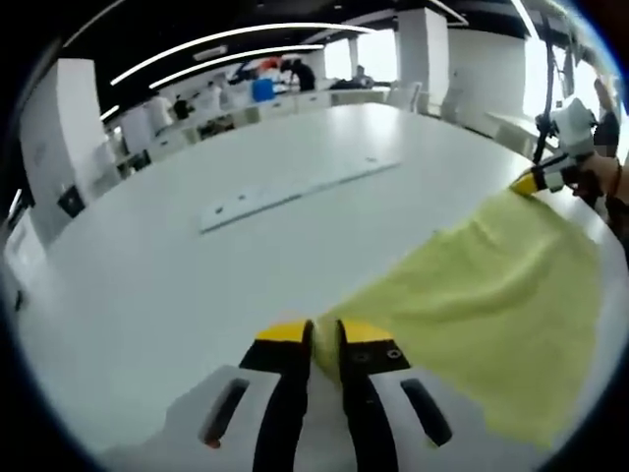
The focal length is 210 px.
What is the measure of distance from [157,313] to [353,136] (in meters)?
0.439

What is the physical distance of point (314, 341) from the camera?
4.31 inches

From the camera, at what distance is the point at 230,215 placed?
0.718 feet

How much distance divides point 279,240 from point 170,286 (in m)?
0.114

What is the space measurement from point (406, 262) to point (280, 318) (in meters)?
0.098

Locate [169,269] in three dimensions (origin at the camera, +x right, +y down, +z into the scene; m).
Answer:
(-0.152, 0.037, 0.165)

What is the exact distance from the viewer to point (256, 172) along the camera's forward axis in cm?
30.2

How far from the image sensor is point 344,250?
0.549ft

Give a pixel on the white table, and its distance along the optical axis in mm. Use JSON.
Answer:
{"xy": [246, 275], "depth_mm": 155}

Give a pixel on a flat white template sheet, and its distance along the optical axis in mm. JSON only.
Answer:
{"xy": [295, 192], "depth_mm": 242}

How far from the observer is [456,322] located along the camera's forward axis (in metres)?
0.103

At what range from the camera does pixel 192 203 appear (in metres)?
0.258

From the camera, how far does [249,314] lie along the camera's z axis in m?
0.129

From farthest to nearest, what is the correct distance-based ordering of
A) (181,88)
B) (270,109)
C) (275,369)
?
1. (181,88)
2. (270,109)
3. (275,369)

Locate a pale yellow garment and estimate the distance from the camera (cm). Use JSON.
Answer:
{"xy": [491, 305], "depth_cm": 10.4}

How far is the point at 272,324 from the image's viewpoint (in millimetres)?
123

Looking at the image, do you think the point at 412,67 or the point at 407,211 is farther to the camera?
the point at 412,67

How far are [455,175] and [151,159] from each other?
2.149 m

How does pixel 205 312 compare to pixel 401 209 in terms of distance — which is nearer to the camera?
pixel 205 312

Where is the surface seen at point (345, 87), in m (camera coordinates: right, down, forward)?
(0.272, -1.724, 2.037)
